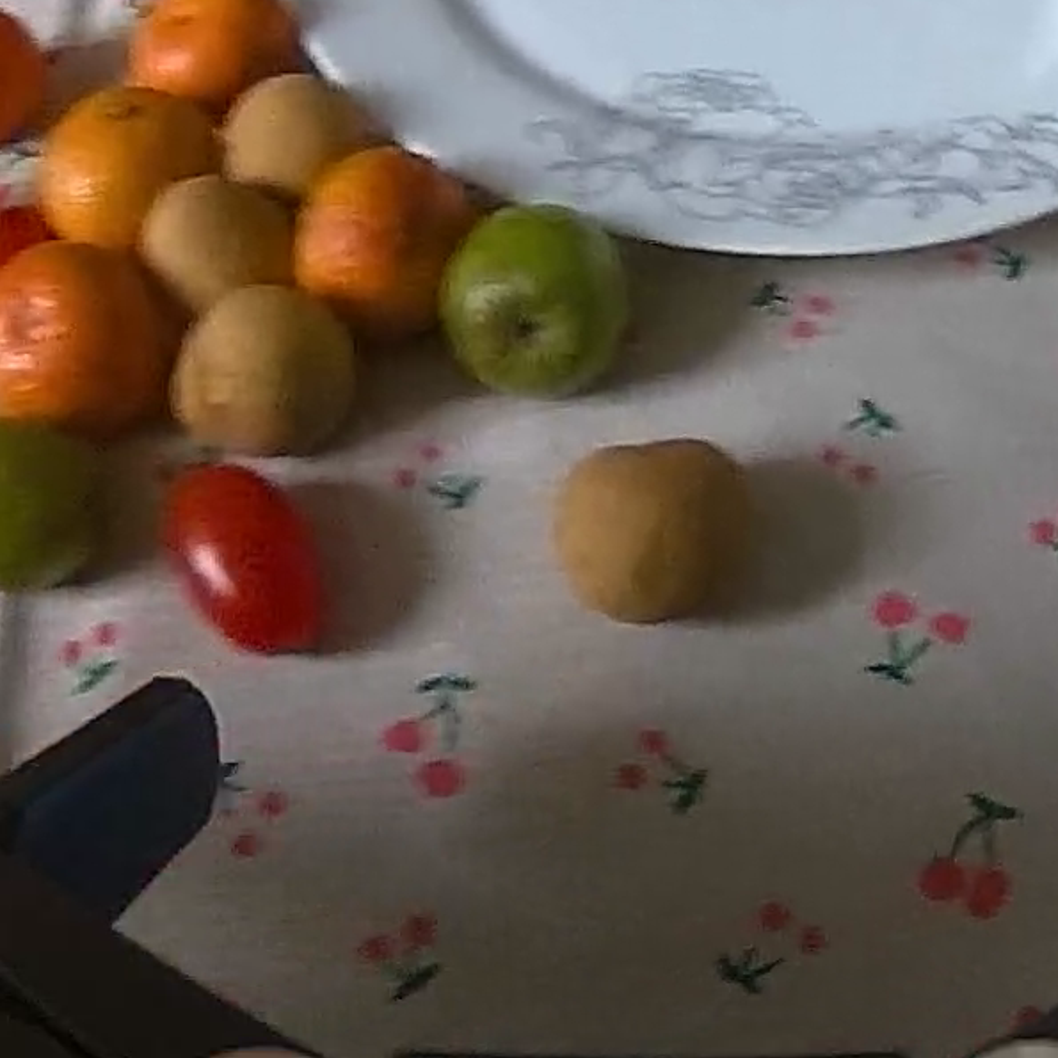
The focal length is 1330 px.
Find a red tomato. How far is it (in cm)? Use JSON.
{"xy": [244, 555], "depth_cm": 18.2}
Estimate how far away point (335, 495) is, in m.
0.204
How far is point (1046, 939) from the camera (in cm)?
16.3
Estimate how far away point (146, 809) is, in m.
0.112
